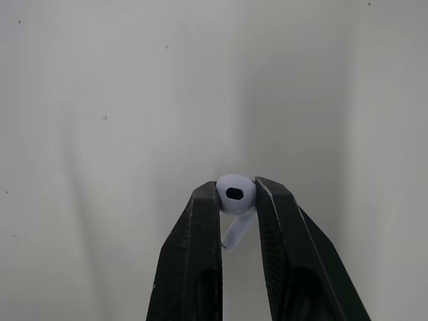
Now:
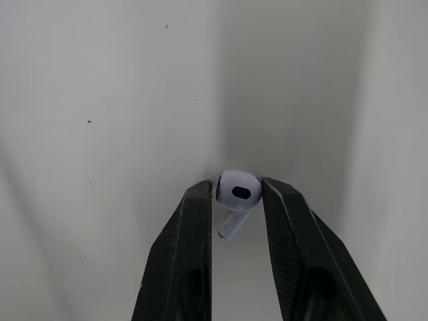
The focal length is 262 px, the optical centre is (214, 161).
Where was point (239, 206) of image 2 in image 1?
moved
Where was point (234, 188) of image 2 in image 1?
moved
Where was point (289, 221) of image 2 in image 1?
on the gripper
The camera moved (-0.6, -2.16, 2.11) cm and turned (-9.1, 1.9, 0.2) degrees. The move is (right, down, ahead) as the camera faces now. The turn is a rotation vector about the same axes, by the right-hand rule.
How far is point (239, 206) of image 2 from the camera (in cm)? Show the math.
In image 1: it moved, so can't triangulate
Estimated depth ≈ 9.3 cm
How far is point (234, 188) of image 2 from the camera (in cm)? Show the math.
In image 1: it moved, so can't triangulate
Estimated depth ≈ 9.1 cm
